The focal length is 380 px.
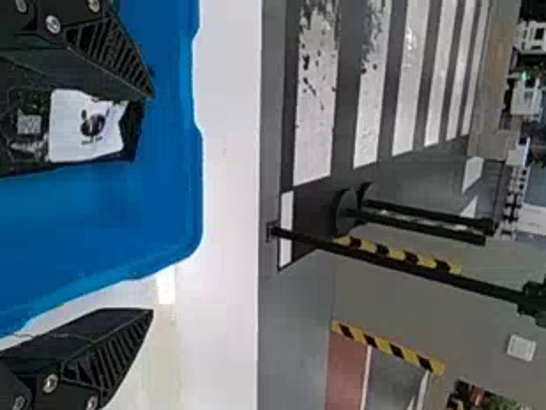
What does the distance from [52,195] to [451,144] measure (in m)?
5.26

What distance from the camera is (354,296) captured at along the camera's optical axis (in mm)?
2608

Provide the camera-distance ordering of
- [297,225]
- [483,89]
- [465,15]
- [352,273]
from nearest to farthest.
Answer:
[297,225] → [352,273] → [465,15] → [483,89]

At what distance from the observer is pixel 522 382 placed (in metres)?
2.06

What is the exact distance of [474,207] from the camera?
7.68 metres

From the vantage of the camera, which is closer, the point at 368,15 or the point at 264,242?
the point at 264,242

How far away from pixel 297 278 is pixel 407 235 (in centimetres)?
87.8

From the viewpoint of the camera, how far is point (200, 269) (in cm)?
49.4

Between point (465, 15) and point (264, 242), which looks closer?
point (264, 242)

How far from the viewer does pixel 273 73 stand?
1717 millimetres

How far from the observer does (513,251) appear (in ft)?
7.79

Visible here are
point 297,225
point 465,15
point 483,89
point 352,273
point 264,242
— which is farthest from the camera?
point 483,89

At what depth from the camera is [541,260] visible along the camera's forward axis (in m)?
2.27

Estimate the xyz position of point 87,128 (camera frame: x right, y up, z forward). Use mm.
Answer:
(-144, 60, 302)

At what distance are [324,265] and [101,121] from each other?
91.28 inches

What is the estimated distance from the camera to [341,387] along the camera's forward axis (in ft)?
10.74

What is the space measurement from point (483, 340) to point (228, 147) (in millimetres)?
2243

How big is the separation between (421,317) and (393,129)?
1.52 meters

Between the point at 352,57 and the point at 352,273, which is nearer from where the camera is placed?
the point at 352,57

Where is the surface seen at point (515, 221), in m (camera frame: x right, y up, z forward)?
(6.791, -0.473, 10.361)

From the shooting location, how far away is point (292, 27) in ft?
5.78

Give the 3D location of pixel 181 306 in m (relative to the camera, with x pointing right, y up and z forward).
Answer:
(-0.113, -0.126, 0.478)

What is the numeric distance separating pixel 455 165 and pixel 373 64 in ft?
11.14
